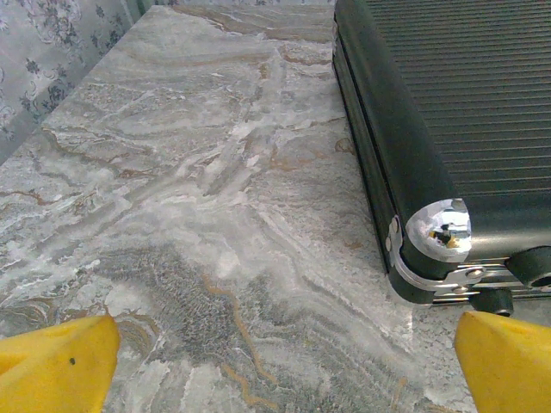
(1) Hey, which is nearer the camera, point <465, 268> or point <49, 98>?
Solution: Point <465, 268>
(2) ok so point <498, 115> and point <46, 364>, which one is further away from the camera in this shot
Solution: Point <498, 115>
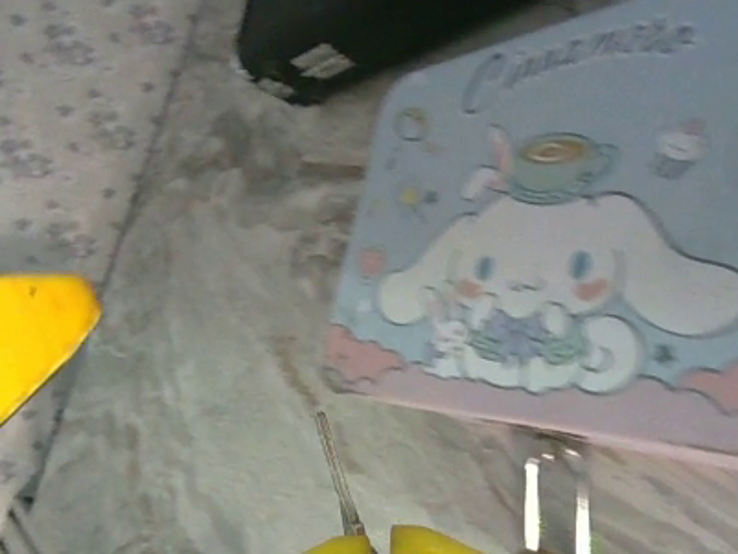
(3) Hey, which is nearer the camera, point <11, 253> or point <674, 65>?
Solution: Point <674, 65>
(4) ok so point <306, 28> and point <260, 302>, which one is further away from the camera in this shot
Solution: Point <260, 302>
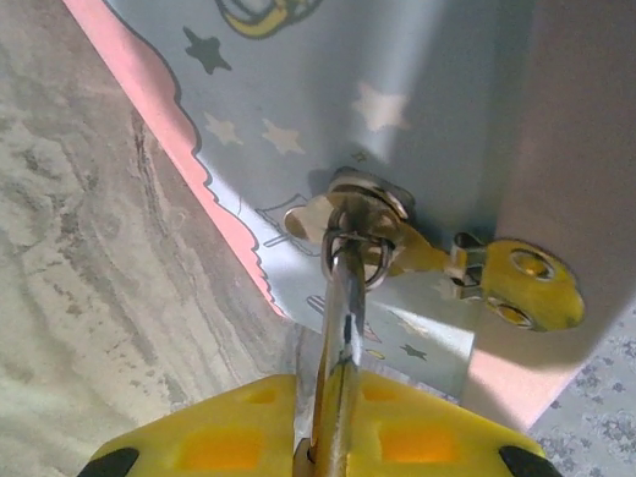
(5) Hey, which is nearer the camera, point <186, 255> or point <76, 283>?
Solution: Point <76, 283>
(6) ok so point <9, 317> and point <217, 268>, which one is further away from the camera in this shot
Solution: Point <217, 268>
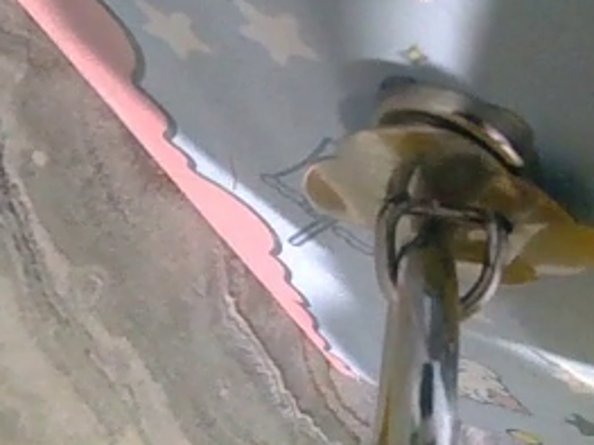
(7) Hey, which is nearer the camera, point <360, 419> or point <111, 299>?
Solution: Point <111, 299>
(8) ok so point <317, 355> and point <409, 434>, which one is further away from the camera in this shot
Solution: Point <317, 355>
